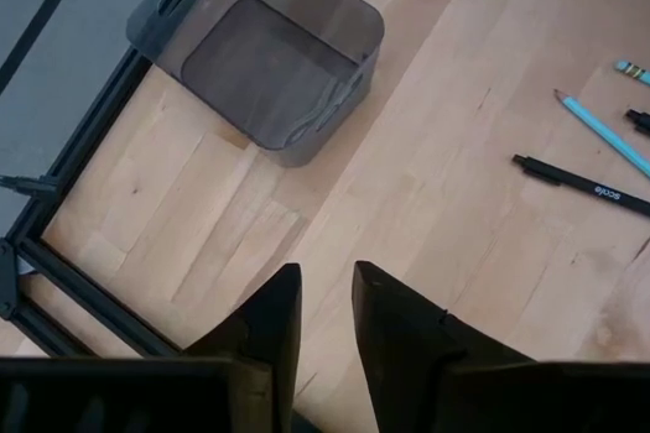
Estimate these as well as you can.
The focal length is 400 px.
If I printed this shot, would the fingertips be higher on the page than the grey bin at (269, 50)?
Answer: no
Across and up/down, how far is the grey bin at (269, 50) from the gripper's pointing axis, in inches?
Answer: left 1.2 inches and up 2.9 inches
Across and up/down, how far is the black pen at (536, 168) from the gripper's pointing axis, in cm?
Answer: right 19.6 centimetres and down 2.2 centimetres
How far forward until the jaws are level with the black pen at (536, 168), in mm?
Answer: 227 millimetres
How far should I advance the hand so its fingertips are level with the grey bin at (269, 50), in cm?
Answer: 33.9 centimetres
